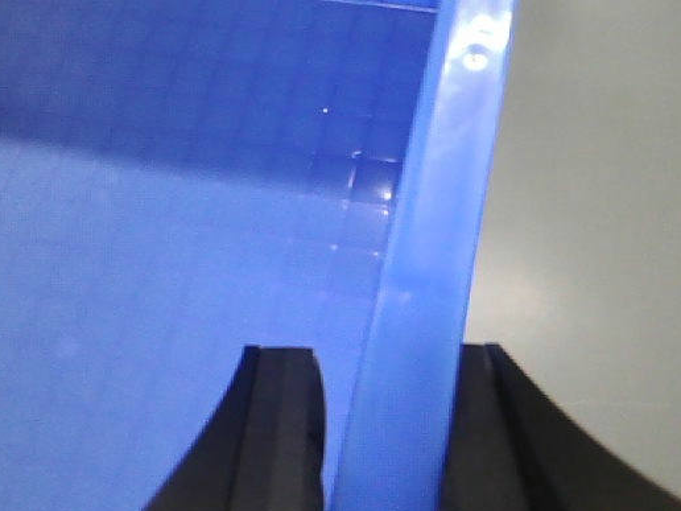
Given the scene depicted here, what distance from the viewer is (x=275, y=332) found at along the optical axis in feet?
0.833

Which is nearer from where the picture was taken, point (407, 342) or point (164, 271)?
point (407, 342)

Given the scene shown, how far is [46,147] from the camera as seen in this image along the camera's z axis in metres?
0.319

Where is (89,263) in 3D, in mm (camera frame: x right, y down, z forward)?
(-110, 3, 292)

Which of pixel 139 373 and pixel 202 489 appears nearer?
pixel 202 489

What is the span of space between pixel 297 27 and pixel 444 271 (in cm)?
23.6

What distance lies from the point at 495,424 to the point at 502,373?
12 mm

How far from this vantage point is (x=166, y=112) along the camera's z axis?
1.038 feet

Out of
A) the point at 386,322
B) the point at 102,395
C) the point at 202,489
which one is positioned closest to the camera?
the point at 202,489

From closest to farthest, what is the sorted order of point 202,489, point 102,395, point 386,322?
point 202,489 → point 386,322 → point 102,395

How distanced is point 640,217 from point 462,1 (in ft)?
4.240

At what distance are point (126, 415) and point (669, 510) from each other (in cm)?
22.9

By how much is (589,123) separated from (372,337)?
1.464 metres

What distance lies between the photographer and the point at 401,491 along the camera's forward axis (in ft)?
0.334

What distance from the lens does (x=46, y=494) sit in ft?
0.849

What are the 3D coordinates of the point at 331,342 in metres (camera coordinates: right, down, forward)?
(-0.003, 0.035, 0.268)

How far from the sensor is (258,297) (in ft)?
0.908

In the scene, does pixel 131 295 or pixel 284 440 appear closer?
pixel 284 440

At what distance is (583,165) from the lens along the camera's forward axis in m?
1.401

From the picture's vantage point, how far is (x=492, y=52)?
176mm

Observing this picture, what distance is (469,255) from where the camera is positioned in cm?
14.4

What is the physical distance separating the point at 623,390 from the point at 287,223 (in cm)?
110.0

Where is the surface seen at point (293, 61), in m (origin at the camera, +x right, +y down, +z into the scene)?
(-0.023, -0.096, 0.319)
